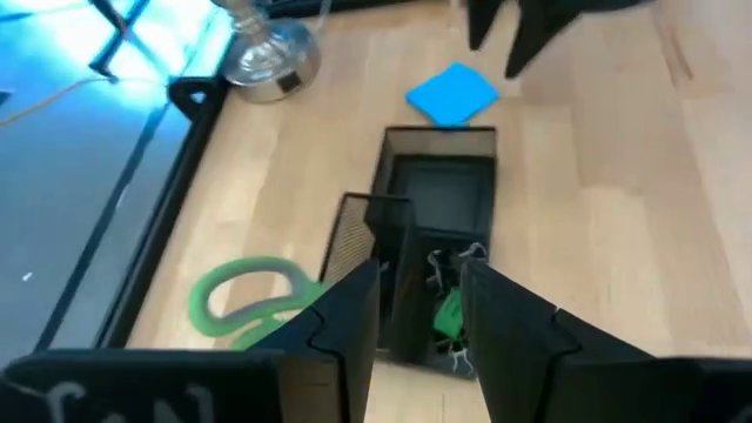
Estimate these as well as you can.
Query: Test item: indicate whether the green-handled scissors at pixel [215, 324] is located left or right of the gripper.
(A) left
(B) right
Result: (A)
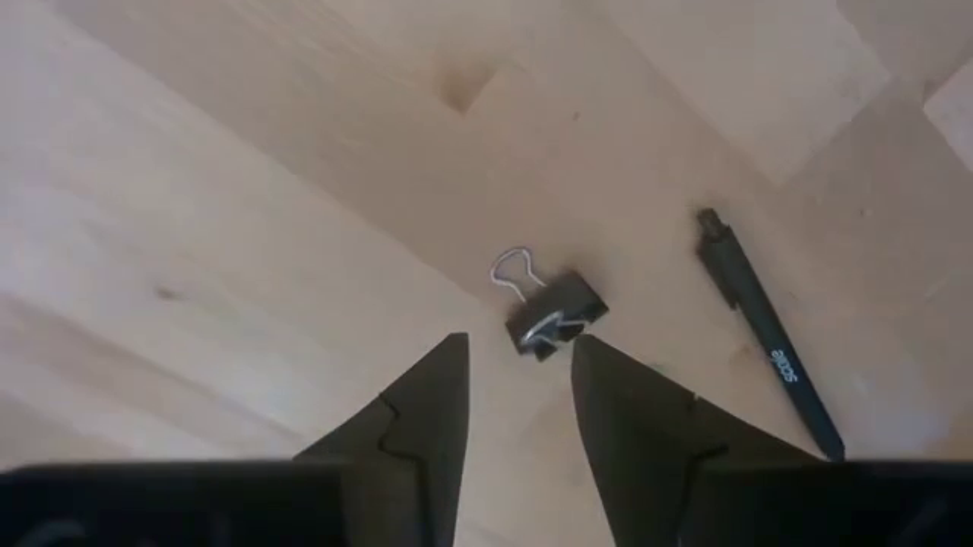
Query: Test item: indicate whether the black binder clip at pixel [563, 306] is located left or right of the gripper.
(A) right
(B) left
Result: (A)
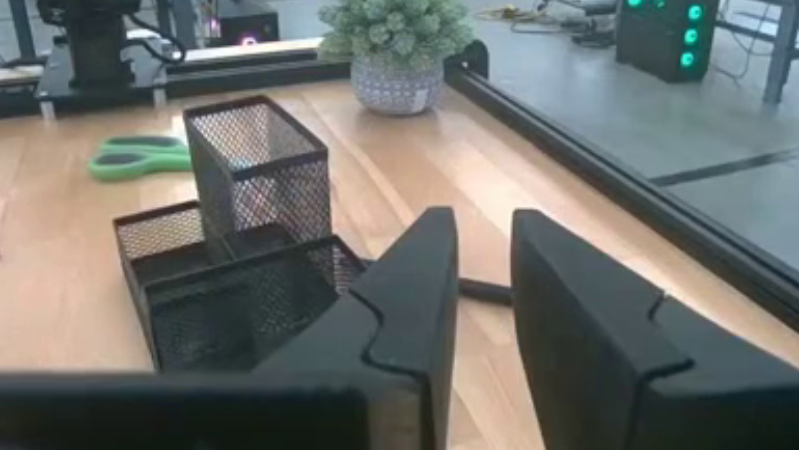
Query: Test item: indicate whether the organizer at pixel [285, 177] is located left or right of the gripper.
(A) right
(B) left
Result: (B)
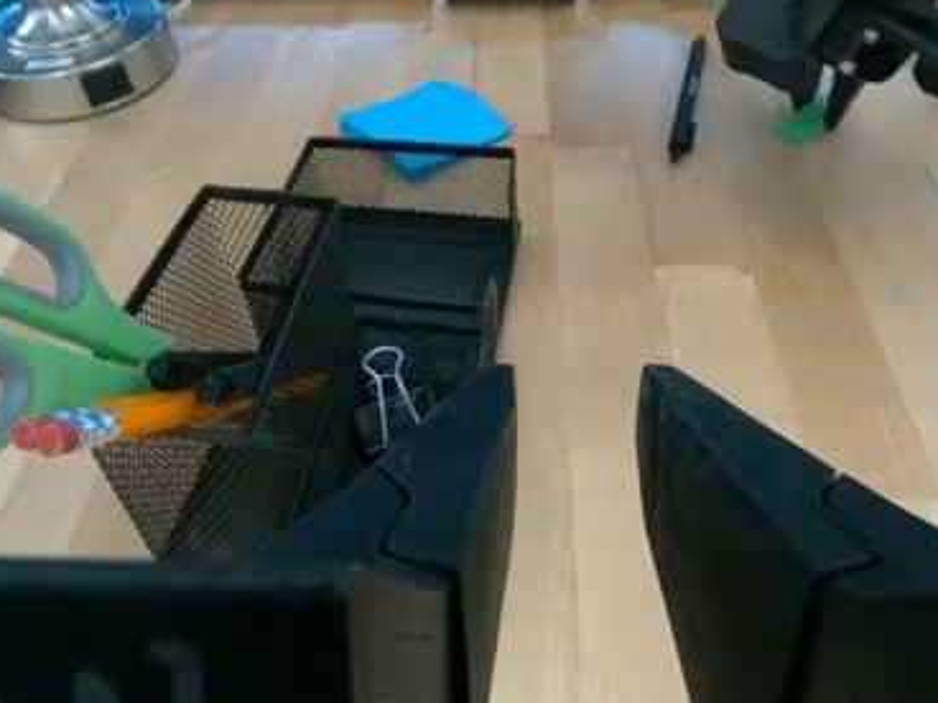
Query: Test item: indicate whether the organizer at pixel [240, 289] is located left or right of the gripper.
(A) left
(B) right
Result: (A)
